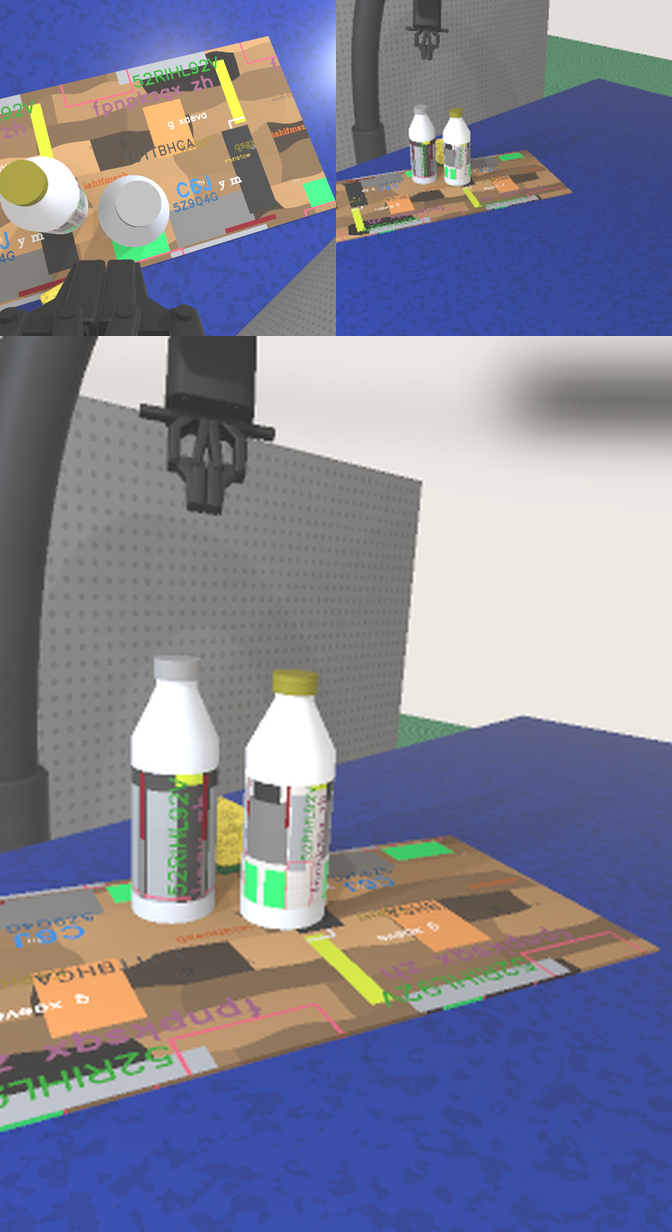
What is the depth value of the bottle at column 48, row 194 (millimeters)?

234

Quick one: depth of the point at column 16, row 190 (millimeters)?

210

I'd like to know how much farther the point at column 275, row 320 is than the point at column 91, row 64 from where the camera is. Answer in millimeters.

509

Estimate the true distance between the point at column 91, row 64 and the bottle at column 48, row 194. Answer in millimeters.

245

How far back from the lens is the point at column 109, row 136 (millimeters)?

406

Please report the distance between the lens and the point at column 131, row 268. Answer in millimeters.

108

